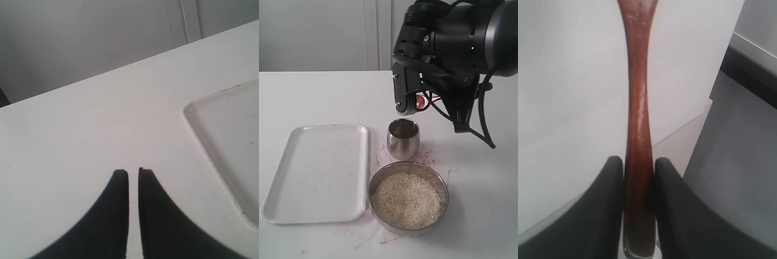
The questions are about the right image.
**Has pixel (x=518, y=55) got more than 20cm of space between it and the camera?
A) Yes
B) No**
A

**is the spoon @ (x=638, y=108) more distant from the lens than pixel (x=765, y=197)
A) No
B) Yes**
A

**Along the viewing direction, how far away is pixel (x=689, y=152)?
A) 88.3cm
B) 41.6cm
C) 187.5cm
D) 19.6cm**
A

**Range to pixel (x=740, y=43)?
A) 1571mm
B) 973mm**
B

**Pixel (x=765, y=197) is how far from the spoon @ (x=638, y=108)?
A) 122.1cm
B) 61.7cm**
A

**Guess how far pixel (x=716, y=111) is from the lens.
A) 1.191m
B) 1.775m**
A

